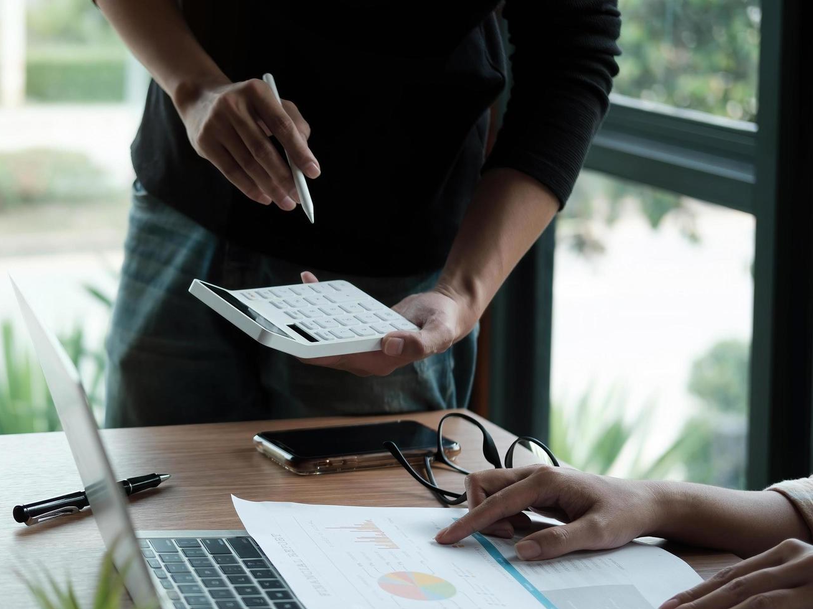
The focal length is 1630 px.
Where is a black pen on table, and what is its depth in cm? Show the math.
Pixel: (78, 500)
Edge pixels: (15, 518), (169, 475)
Apparent size = √((169 - 15)² + (518 - 475)²) = 160 px
Actual size ≈ 11.0 cm
Depth = focal length × actual size / apparent size = 1630 × 11.0 / 160 = 112.1 cm
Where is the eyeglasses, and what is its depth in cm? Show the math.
Pixel: (454, 466)
Edge pixels: (404, 469), (545, 445)
Apparent size = √((545 - 404)² + (469 - 445)²) = 143 px
Actual size ≈ 10.5 cm
Depth = focal length × actual size / apparent size = 1630 × 10.5 / 143 = 119.7 cm
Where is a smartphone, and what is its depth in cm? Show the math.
Pixel: (350, 447)
Edge pixels: (258, 450), (456, 442)
Apparent size = √((456 - 258)² + (450 - 442)²) = 198 px
Actual size ≈ 15.2 cm
Depth = focal length × actual size / apparent size = 1630 × 15.2 / 198 = 125.1 cm
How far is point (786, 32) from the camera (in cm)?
161.9
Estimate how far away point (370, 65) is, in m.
1.37
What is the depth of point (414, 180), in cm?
141.4
